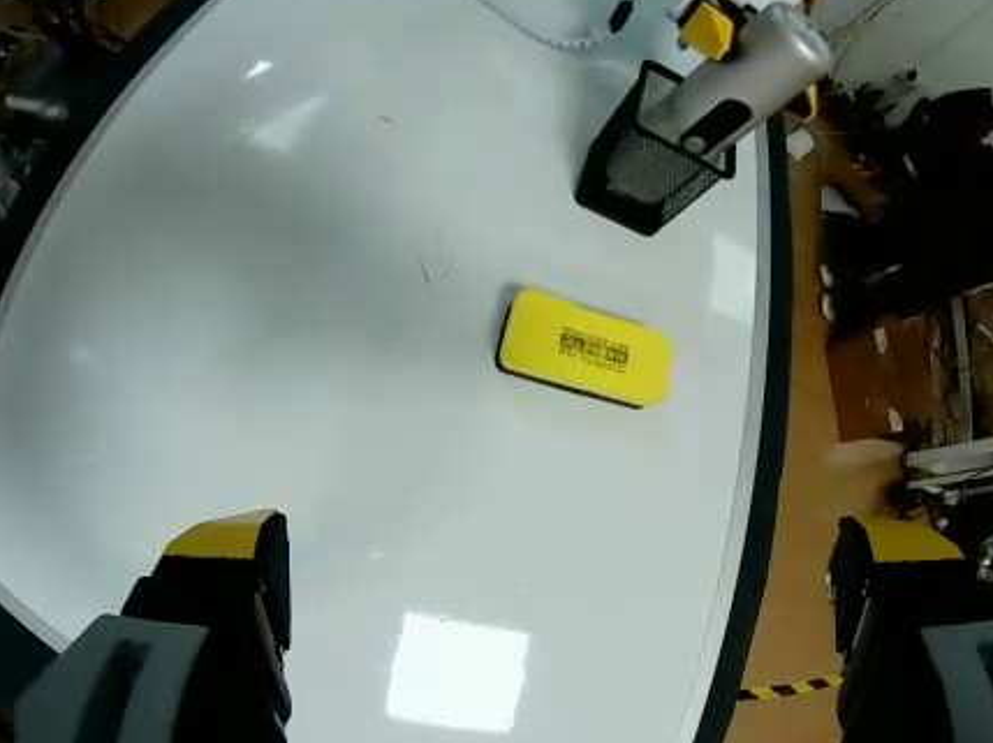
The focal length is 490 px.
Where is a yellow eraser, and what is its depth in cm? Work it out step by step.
Position in the image: (563, 346)
Edges: (506, 326), (670, 376)
Size in the image = √((670 − 506)² + (376 − 326)²) = 171 px
True size ≈ 11.1 cm
Depth = focal length × true size / size in the image = 490 × 11.1 / 171 = 31.8 cm
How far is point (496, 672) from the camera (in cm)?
23.4
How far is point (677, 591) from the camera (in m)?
0.29
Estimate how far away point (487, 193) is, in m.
0.34
